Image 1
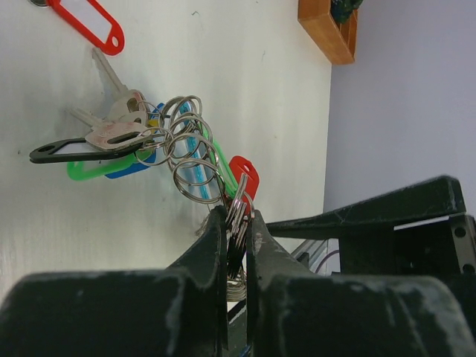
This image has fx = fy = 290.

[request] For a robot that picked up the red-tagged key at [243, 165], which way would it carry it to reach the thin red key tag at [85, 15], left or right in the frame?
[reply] Left
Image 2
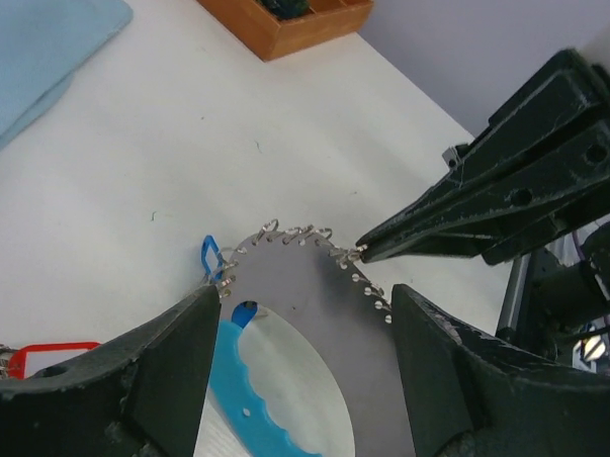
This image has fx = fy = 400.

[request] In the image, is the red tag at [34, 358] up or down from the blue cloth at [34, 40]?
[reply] Down
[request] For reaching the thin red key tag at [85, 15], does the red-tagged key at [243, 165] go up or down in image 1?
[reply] Up
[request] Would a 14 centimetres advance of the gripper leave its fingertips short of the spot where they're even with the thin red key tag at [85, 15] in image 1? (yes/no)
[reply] No
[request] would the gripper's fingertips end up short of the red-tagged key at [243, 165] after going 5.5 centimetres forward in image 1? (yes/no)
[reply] No
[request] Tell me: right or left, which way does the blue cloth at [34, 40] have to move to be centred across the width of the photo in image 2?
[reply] Right
